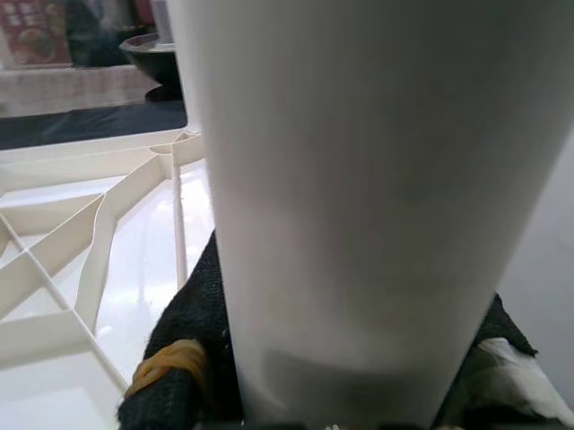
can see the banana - No
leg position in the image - (x=360, y=162)
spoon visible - No
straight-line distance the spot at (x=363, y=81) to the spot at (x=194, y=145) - 38.4 centimeters
